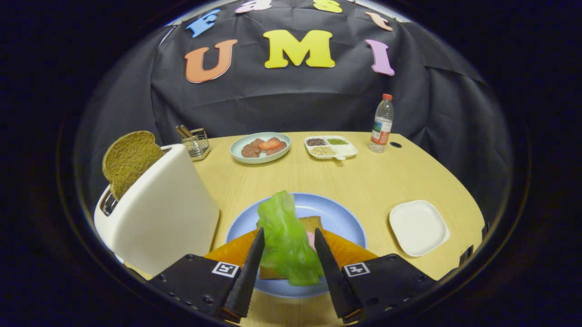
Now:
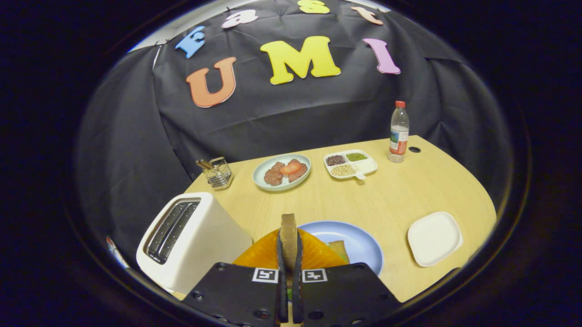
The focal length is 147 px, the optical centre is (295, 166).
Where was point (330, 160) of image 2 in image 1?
[311, 141]
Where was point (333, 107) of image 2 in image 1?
[320, 96]
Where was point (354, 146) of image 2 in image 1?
[336, 133]
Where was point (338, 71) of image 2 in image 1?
[332, 64]
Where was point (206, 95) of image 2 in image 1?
[199, 71]
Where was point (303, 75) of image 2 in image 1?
[297, 63]
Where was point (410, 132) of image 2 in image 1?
[393, 128]
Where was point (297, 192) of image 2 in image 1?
[274, 166]
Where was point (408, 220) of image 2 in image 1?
[388, 204]
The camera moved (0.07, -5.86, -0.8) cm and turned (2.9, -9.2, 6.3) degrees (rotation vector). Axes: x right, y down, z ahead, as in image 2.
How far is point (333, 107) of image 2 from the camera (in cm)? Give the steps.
Match in image 1: (320, 96)
Lens distortion: too large to triangulate
Depth by eye ≈ 67.1 cm
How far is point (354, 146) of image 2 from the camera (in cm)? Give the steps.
Match in image 1: (336, 133)
Lens distortion: too large to triangulate
Depth by eye ≈ 61.2 cm
